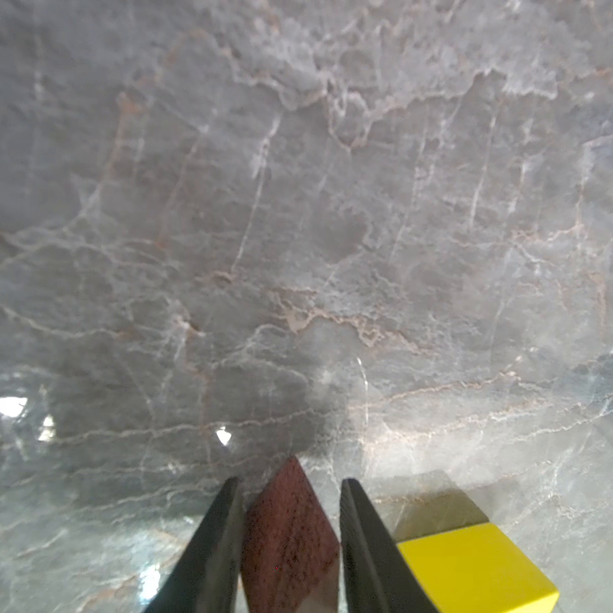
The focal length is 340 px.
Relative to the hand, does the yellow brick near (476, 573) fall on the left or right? Right
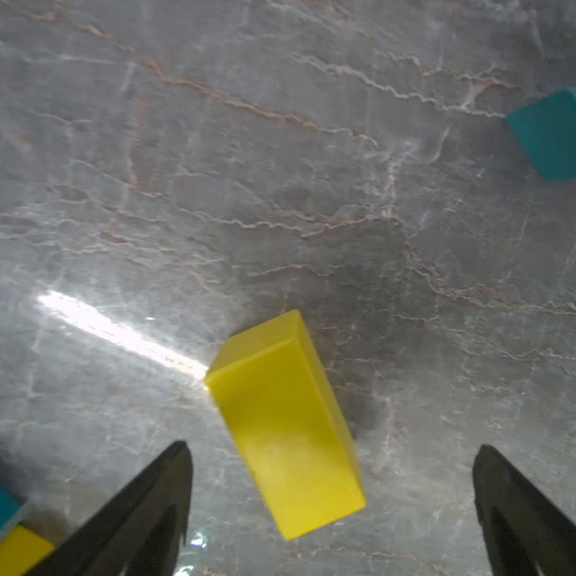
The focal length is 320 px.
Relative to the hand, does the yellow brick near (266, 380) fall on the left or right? Left
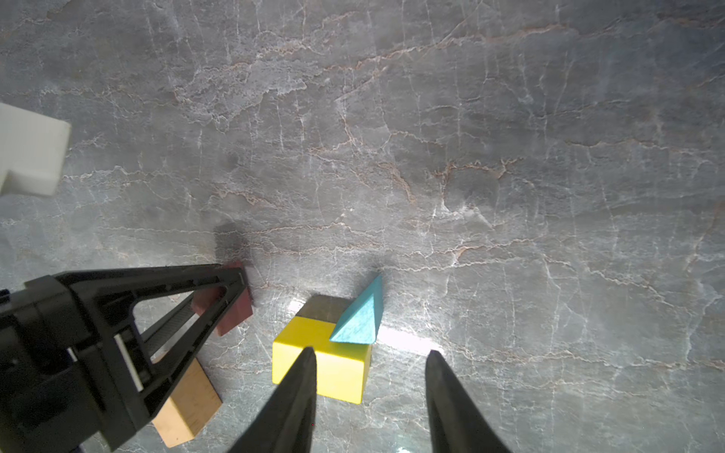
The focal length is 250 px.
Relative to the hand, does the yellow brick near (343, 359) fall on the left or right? Left
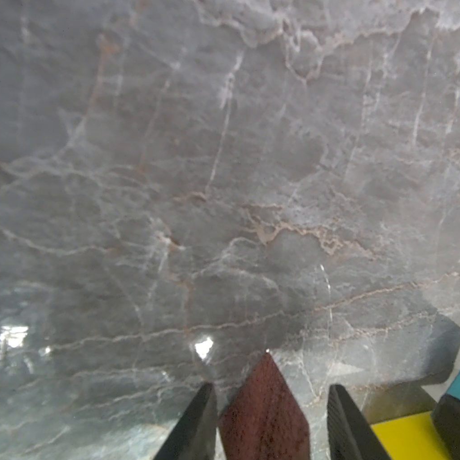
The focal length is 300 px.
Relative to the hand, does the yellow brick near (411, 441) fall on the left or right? Right
